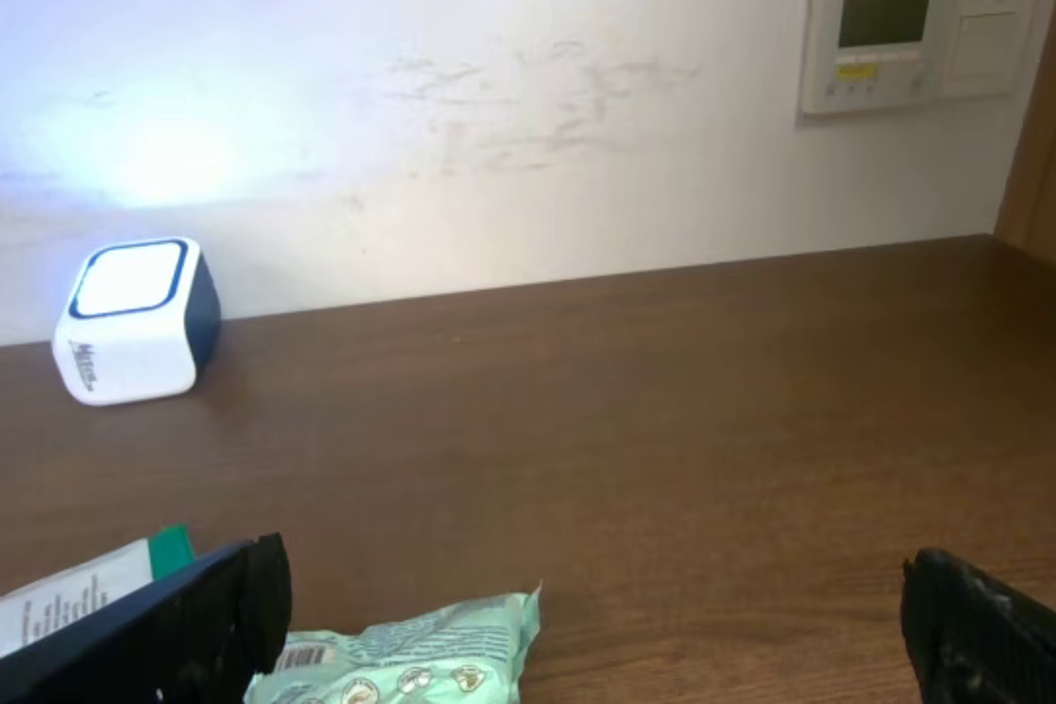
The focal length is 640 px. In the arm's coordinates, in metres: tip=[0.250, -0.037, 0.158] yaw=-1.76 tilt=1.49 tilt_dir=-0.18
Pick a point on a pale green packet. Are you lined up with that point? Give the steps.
Pale green packet: pixel (442, 658)
Where the gripper would land if lowered vertically: below the picture
Offset right in the picture ~ -0.058 m
Offset up in the picture ~ 0.075 m
Picture right, in the arm's axes = (cos(yaw), sin(yaw)) = (cos(-1.76), sin(-1.76)) = (-0.188, -0.982)
Picture up, in the arm's axes = (-sin(yaw), cos(yaw)) = (0.982, -0.188)
Move = offset right * picture right + offset up * picture up = -0.058 * (-0.188, -0.982) + 0.075 * (0.982, -0.188) = (0.085, 0.043) m
New position = tip + move = (0.250, -0.037) + (0.085, 0.043) = (0.335, 0.006) m
Length of the move = sqrt(0.085**2 + 0.043**2) = 0.095 m
Lined up (within 0.02 m)? 0.095 >= 0.02, so no
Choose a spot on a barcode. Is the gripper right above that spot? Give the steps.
Barcode: pixel (300, 656)
Where the gripper would land if lowered vertically: below the picture
Offset right in the picture ~ -0.120 m
Offset up in the picture ~ 0.091 m
Picture right, in the arm's axes = (cos(yaw), sin(yaw)) = (cos(-1.76), sin(-1.76)) = (-0.188, -0.982)
Picture up, in the arm's axes = (-sin(yaw), cos(yaw)) = (0.982, -0.188)
Move = offset right * picture right + offset up * picture up = -0.120 * (-0.188, -0.982) + 0.091 * (0.982, -0.188) = (0.112, 0.101) m
New position = tip + move = (0.250, -0.037) + (0.112, 0.101) = (0.362, 0.064) m
Length of the move = sqrt(0.112**2 + 0.101**2) = 0.151 m
Lined up (within 0.02 m)? 0.151 >= 0.02, so no
